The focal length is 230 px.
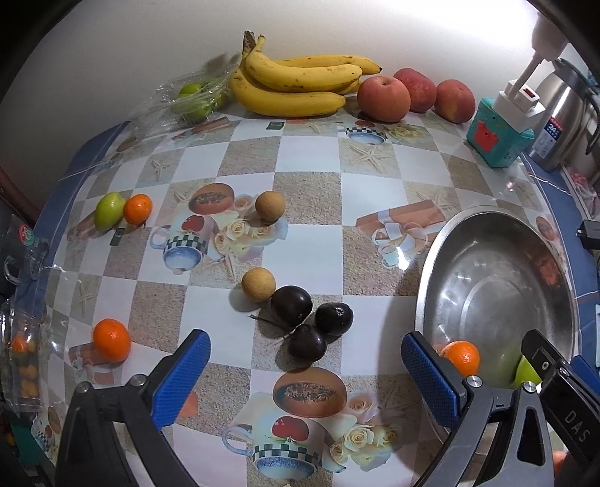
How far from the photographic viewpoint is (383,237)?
7.50 inches

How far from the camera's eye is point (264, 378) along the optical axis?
6.03 inches

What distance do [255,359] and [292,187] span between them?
0.517 feet

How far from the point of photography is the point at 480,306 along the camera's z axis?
0.162 meters

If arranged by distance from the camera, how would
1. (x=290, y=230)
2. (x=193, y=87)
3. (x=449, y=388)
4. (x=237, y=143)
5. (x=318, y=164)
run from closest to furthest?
(x=449, y=388) → (x=290, y=230) → (x=318, y=164) → (x=237, y=143) → (x=193, y=87)

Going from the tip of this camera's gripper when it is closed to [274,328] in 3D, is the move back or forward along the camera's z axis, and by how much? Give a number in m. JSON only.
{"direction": "forward", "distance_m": 0.037}

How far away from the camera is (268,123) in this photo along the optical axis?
0.863 feet

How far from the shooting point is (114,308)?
17.8cm

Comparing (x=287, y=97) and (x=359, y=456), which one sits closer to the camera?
(x=359, y=456)

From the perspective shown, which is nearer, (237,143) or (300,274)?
(300,274)

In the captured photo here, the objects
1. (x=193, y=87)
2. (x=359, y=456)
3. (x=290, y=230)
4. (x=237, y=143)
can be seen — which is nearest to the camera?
(x=359, y=456)

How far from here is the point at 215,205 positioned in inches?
8.43

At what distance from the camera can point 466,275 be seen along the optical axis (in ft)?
0.568

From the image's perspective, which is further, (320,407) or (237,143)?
(237,143)

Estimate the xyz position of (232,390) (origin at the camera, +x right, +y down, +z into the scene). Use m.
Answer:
(-0.054, 0.096, 0.150)

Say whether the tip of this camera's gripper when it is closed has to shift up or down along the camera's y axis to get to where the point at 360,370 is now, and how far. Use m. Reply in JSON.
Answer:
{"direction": "down", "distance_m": 0.044}

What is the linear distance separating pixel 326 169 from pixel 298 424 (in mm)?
230

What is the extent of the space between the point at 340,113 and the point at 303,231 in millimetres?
201

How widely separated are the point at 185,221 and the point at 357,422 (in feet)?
0.780

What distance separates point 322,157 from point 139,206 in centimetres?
20.5

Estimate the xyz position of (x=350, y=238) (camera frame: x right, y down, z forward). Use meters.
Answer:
(0.040, -0.022, 0.193)

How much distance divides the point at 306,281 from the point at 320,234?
0.143ft

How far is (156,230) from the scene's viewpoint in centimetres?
20.9

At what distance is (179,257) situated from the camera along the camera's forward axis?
195 millimetres

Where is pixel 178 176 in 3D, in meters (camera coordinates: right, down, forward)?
(-0.153, -0.107, 0.236)

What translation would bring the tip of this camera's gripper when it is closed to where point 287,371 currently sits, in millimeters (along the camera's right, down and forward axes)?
(-11, 44, 25)

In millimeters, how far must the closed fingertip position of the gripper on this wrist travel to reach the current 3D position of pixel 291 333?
40
